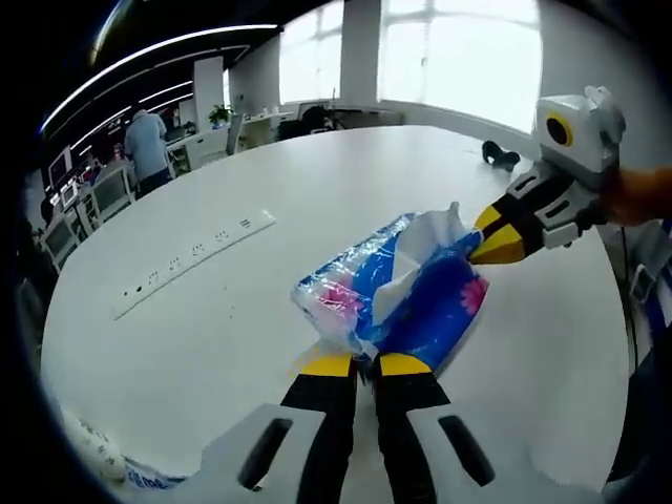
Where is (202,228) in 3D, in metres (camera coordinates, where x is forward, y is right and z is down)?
(0.298, -0.256, -0.050)

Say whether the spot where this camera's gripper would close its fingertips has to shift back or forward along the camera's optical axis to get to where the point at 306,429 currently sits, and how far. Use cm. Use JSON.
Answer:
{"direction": "back", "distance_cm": 7.3}

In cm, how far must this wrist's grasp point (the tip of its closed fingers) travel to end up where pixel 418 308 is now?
4.8

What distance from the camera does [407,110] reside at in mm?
1947

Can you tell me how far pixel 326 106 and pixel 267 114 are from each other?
1121mm

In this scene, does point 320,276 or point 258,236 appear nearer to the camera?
point 320,276

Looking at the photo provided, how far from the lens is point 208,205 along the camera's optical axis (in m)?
0.360

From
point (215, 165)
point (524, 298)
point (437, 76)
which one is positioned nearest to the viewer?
point (524, 298)

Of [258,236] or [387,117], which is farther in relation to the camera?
[387,117]

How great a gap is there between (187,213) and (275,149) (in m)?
0.441

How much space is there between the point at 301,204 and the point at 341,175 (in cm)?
14.4

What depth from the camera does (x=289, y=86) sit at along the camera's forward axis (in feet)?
9.579

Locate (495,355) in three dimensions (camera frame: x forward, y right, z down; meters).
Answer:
(0.158, 0.123, 0.086)

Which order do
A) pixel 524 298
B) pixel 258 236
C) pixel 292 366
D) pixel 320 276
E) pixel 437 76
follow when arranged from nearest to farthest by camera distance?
pixel 320 276
pixel 292 366
pixel 524 298
pixel 258 236
pixel 437 76

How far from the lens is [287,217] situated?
316 millimetres

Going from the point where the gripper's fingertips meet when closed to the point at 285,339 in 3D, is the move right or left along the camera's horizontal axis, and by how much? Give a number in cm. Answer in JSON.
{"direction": "left", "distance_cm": 5.8}

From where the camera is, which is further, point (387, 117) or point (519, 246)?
point (387, 117)

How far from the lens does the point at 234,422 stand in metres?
0.111

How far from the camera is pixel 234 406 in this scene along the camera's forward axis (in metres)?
0.121

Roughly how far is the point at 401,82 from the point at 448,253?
8.479 feet

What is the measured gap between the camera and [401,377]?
0.275 ft

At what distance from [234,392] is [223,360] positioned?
31 millimetres

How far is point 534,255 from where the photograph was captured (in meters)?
0.267

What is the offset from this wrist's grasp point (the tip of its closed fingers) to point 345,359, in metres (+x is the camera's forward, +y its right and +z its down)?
(-0.025, -0.003, -0.002)

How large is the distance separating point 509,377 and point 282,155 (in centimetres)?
71.3

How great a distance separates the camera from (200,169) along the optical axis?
0.582 meters

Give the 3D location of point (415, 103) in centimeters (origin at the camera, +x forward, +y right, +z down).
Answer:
(184.9, 60.0, -162.0)
